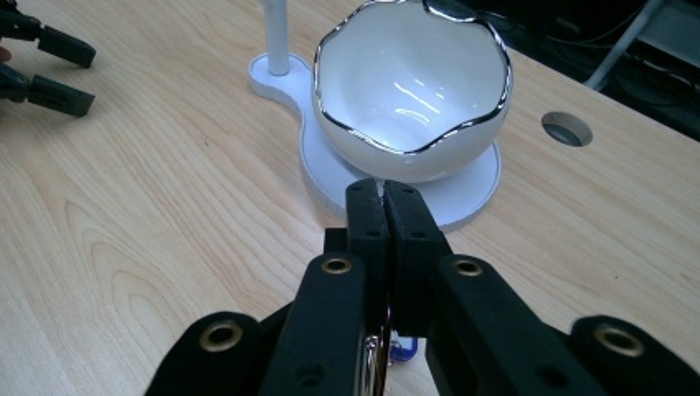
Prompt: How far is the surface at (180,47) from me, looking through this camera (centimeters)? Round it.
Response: The surface at (180,47) sits about 38 centimeters away.

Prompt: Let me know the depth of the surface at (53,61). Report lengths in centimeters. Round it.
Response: 35 centimeters or so.

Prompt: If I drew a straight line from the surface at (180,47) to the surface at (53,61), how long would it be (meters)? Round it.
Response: About 0.12 meters apart.

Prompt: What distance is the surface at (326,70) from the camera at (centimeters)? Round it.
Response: 25 centimeters, roughly.

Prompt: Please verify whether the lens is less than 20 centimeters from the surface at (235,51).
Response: No

